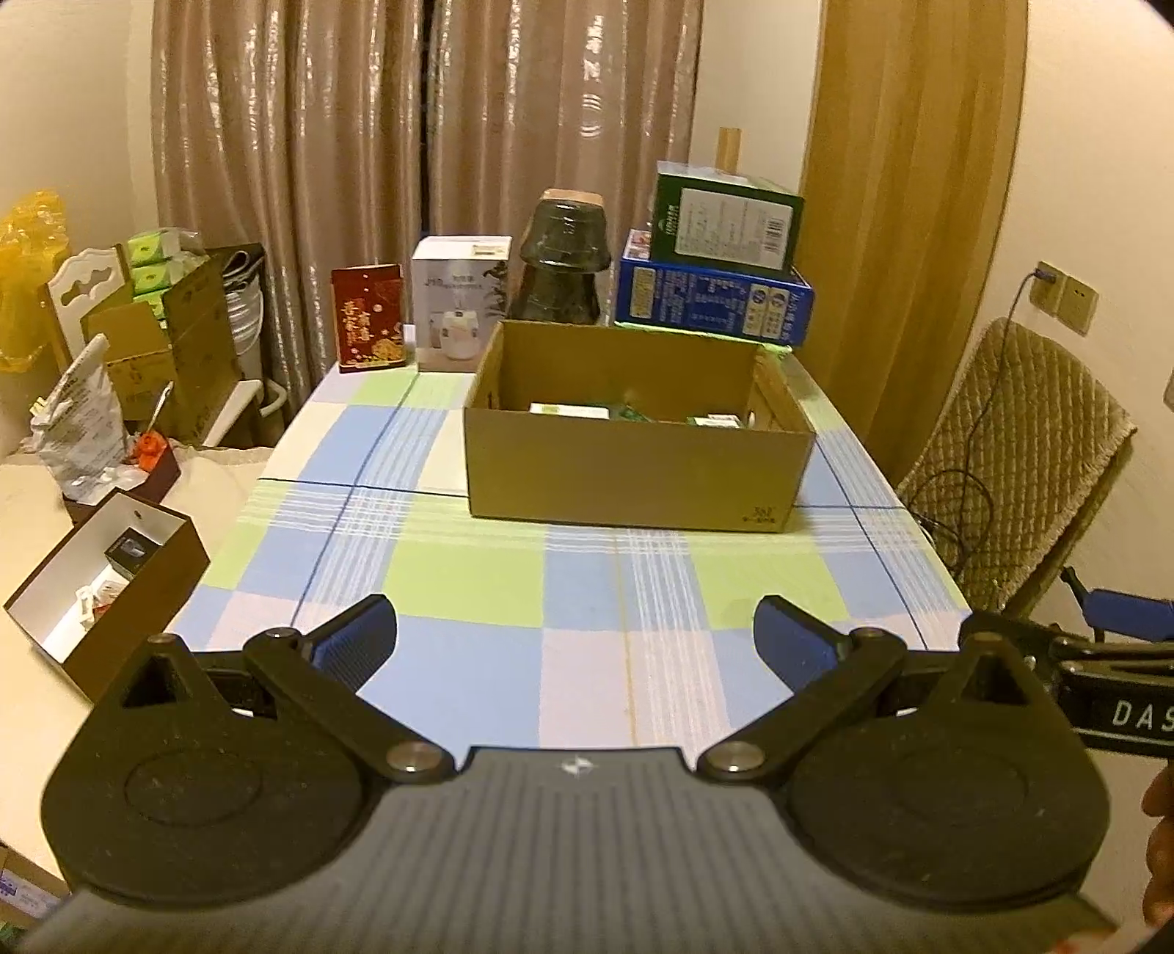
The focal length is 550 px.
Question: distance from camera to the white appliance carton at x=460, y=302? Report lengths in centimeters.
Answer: Approx. 74.0 cm

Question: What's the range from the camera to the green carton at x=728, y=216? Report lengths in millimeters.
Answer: Approx. 661 mm

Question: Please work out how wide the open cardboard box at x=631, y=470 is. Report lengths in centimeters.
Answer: Approx. 33.4 cm

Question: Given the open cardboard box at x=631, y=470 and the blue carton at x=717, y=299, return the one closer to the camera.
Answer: The open cardboard box

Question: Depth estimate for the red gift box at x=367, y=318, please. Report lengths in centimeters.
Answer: Approx. 73.6 cm

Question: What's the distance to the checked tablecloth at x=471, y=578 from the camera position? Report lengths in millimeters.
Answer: Approx. 491 mm

